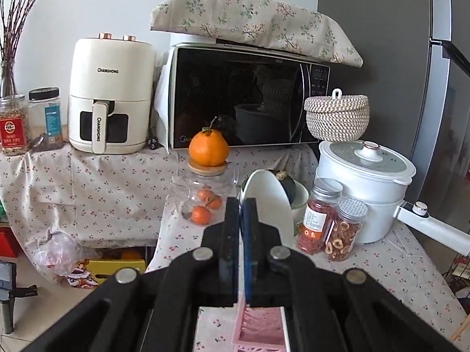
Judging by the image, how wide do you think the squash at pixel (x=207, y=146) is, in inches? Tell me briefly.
3 inches, roughly.
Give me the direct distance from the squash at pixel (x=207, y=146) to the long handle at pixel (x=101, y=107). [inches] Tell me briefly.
Approximately 10 inches.
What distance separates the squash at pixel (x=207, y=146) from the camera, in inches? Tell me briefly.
19 inches, roughly.
